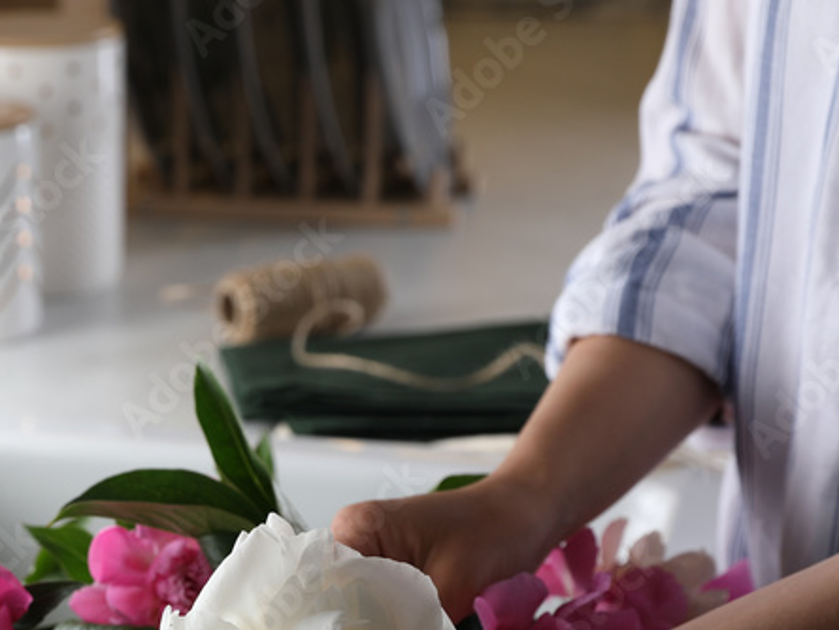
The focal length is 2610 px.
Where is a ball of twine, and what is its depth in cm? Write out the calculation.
Pixel: (298, 298)
Edges: (215, 312), (387, 287)
Span in pixels = sqrt((387 - 215)^2 + (312 - 287)^2) = 174 px
Real span: about 11.5 cm
Distance = focal length * real span / span in pixels = 2610 * 11.5 / 174 = 172.5 cm
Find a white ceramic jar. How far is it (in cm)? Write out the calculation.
Pixel: (65, 125)
Edges: (12, 12), (114, 283)
Span in pixels = sqrt((114 - 12)^2 + (283 - 12)^2) = 290 px
Real span: about 21.1 cm
Distance = focal length * real span / span in pixels = 2610 * 21.1 / 290 = 189.9 cm
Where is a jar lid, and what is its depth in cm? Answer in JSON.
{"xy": [29, 29], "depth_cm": 192.5}
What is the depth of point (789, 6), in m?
1.188
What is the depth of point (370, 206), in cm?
212.5
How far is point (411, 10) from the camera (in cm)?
209.4
